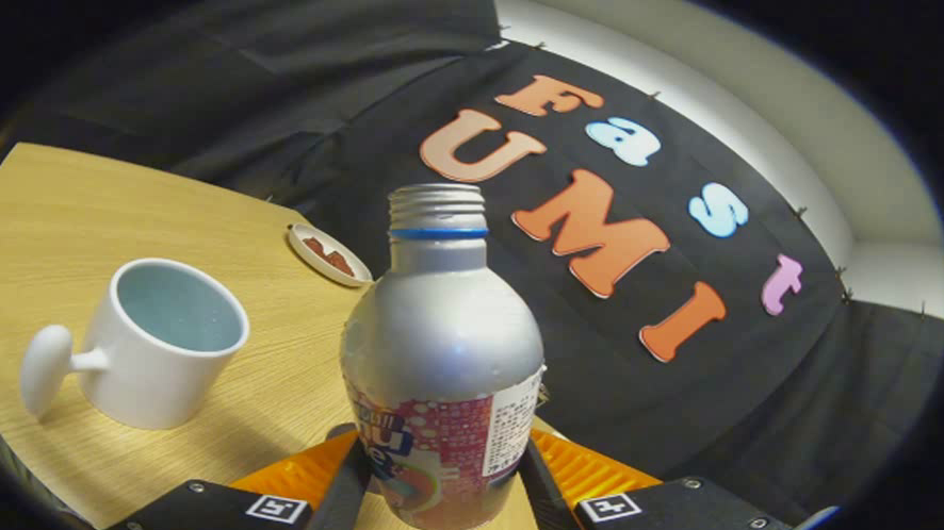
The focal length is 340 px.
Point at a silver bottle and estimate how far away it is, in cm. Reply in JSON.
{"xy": [442, 349], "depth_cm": 8.8}
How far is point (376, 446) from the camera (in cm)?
10.5
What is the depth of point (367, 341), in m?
0.096
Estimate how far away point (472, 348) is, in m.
0.089
